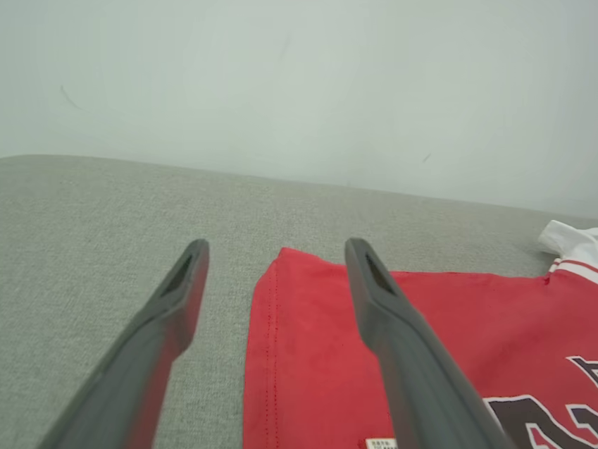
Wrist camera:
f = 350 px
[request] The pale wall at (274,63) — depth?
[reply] About 45 cm.
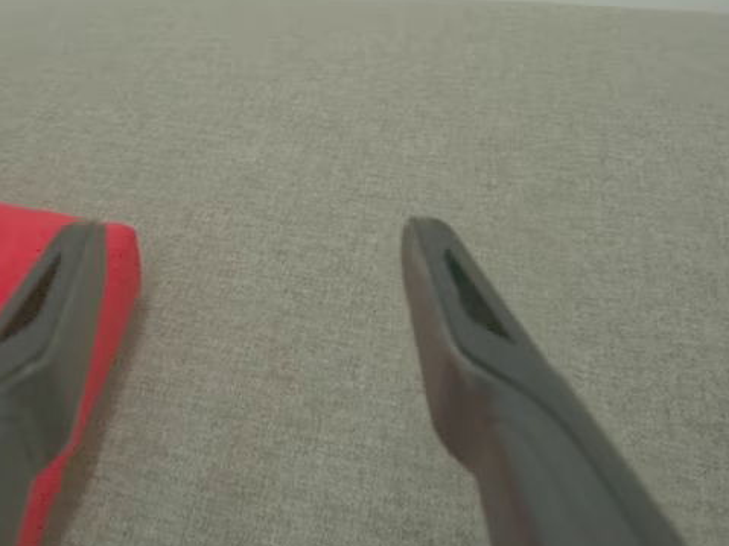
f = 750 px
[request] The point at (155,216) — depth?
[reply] About 24 cm.
